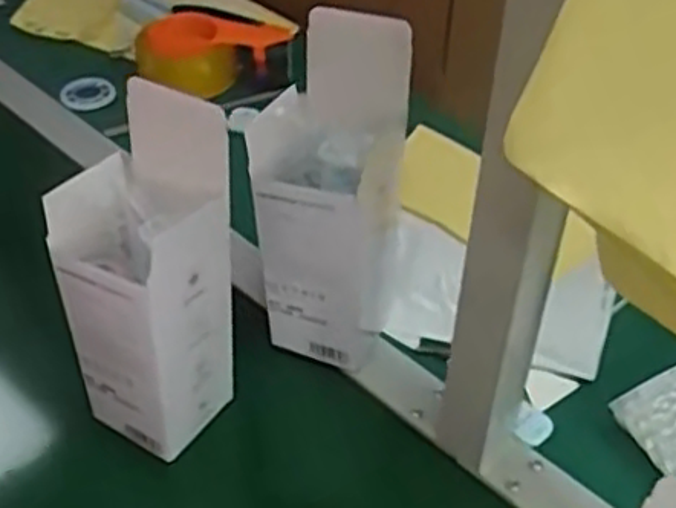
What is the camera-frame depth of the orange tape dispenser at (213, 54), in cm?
100.9
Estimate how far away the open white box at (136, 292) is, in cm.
57.2
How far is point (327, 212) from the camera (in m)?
0.597
